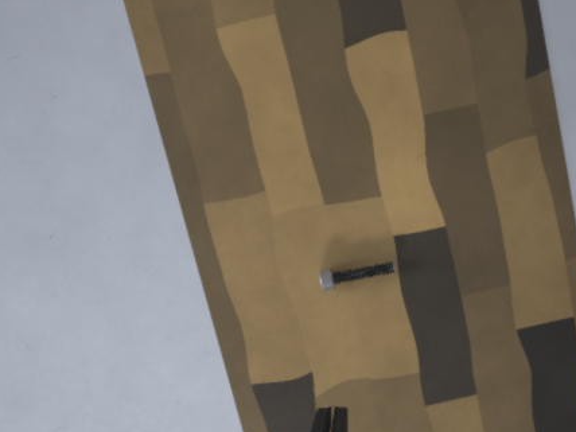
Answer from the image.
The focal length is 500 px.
Input: what is distance of point (128, 62) to the camera
[1] 49 cm
[2] 28 cm
Output: 2
Input: At what distance from the camera does point (380, 392) appear?
[1] 27 cm
[2] 6 cm
[3] 3 cm
[4] 13 cm
Output: 1
Input: I need to know if the bolt seen at (355, 273) is closer than 10 cm to the camera.
[1] Yes
[2] No
Output: 2
Input: Distance of point (206, 257) from the lens?
[1] 28 cm
[2] 13 cm
Output: 1
Input: From the camera, how far is point (211, 399)?
[1] 29 cm
[2] 17 cm
[3] 10 cm
[4] 6 cm
Output: 1
